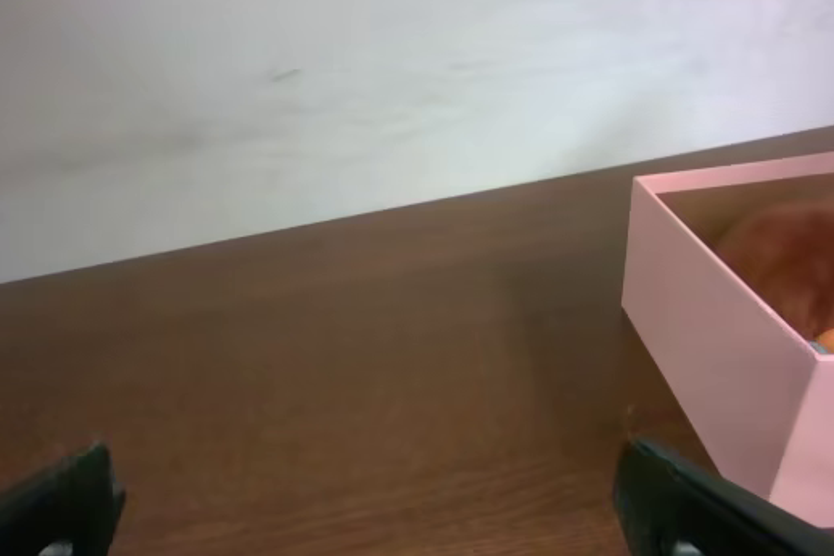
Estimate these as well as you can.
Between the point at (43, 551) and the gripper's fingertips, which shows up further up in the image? the gripper's fingertips
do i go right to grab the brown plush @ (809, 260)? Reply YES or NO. YES
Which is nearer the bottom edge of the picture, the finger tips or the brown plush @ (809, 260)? the finger tips
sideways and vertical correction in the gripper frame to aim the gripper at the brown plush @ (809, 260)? 9.6 inches to the right; 1.7 inches down
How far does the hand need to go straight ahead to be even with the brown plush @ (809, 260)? 7.6 inches
